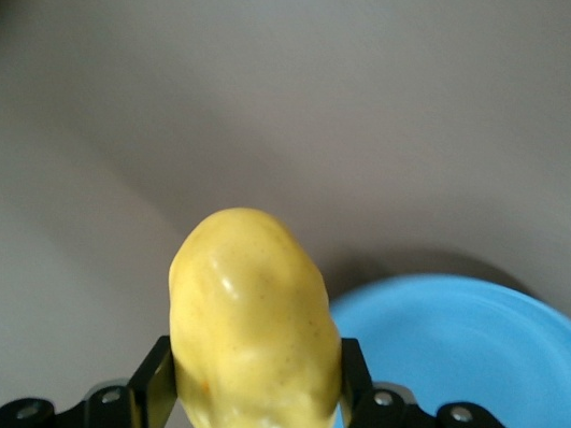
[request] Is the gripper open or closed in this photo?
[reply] Partly open, closed around an object
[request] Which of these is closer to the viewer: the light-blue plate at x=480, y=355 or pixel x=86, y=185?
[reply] the light-blue plate at x=480, y=355
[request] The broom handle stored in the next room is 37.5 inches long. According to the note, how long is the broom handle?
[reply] 37.5 inches
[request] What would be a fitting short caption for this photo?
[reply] Yellow object held near a blue plate
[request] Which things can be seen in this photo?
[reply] A lumpy yellow object, a black gripper, a round blue plate and a pale grey surface are in view.
